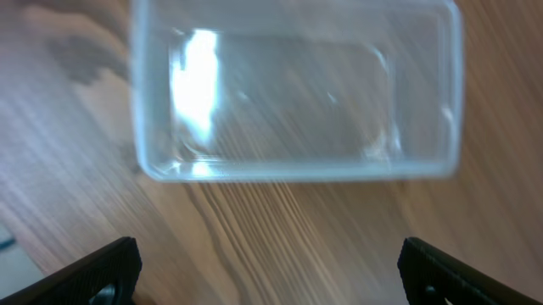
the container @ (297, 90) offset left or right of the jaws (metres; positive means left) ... -0.033
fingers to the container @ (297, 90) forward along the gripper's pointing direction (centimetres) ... 28.8
